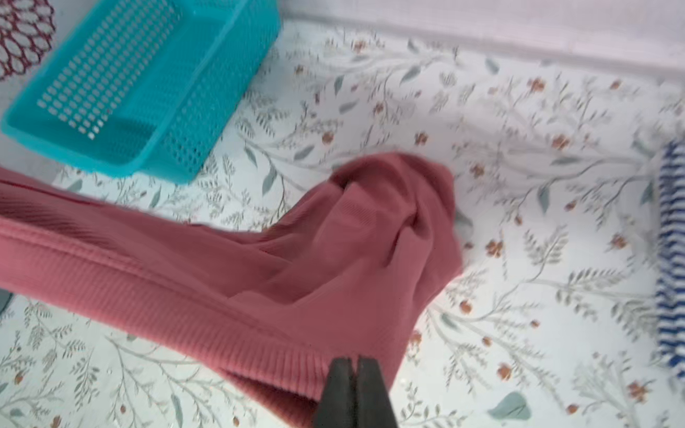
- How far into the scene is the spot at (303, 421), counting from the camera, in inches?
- roughly 5.4 in
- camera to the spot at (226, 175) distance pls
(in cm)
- roughly 46.5 cm
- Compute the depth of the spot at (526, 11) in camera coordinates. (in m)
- roughly 0.403 m
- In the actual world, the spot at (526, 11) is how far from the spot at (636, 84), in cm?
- roughly 14.5 cm
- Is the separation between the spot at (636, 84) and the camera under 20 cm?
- no
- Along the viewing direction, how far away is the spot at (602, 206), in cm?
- roughly 33.1 cm
